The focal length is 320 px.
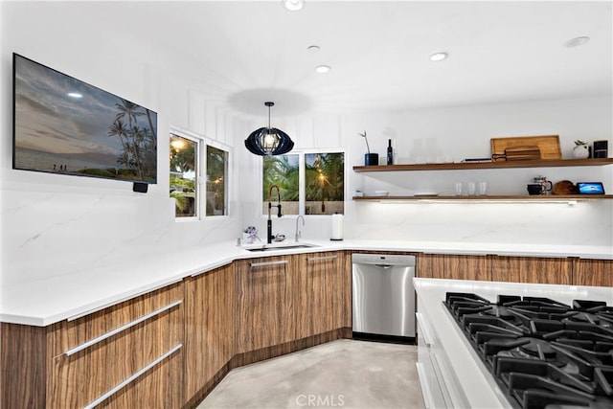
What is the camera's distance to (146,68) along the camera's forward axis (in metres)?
2.49

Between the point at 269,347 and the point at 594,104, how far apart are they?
162 inches

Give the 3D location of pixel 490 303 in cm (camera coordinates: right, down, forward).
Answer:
(70, 38, 123)

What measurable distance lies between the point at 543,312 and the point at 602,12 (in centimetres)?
198

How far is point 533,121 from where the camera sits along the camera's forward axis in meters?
3.52

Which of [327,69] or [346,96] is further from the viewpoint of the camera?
[346,96]

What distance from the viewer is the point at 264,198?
13.7 feet

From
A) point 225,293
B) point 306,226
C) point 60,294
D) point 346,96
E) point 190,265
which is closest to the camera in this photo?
point 60,294

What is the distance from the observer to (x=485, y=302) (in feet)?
3.96

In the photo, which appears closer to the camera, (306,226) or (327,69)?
(327,69)

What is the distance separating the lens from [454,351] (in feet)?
2.73

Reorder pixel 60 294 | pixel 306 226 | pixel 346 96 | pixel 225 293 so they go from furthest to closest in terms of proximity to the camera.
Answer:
pixel 306 226, pixel 346 96, pixel 225 293, pixel 60 294

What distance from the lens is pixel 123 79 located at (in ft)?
7.43

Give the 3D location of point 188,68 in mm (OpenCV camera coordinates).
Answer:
(-961, -1105, 2613)

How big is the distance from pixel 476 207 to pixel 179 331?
3252mm

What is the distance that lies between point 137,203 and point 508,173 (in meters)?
3.67

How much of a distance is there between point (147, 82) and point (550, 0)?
8.87 feet

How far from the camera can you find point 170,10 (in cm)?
187

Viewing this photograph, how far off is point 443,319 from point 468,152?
3092 millimetres

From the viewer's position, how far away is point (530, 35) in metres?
2.17

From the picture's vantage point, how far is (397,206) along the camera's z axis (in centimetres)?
382

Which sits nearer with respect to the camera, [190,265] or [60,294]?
[60,294]

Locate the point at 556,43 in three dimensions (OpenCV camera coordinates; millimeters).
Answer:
(1760, -1135, 2268)
